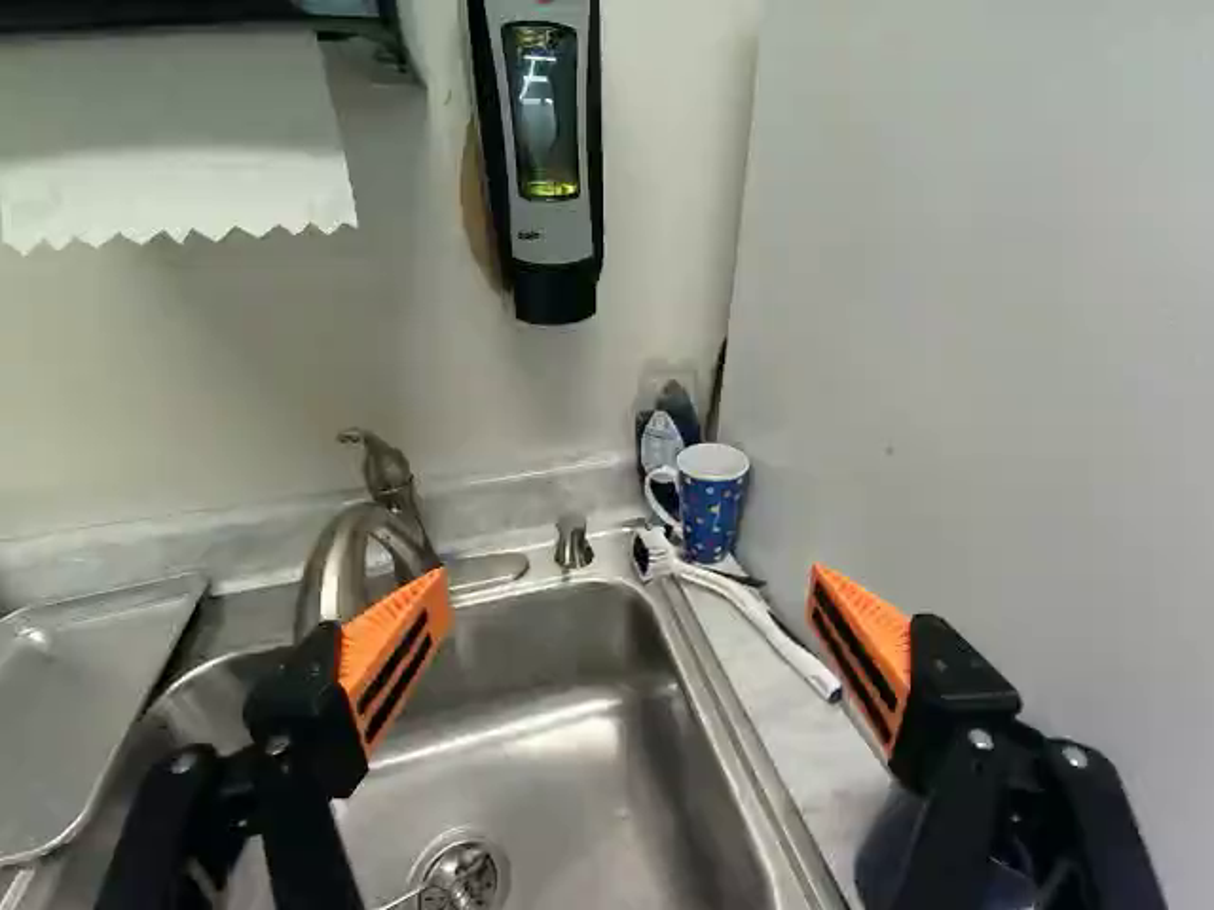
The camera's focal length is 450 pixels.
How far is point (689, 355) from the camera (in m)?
0.62
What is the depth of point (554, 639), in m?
0.60
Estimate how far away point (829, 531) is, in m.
0.42
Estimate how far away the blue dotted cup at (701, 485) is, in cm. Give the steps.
Real span ≈ 13.1 cm
Edges: (679, 453), (737, 536)
Span in pixels = √((737 - 679)² + (536 - 453)²) = 101 px
Distance = focal length · real span / span in pixels = 450 · 13.1 / 101 = 58.4 cm
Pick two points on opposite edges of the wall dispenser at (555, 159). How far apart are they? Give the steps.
Real span ≈ 10.2 cm
Edges: (484, 163), (600, 158)
Span in pixels = √((600 - 484)² + (163 - 158)²) = 116 px
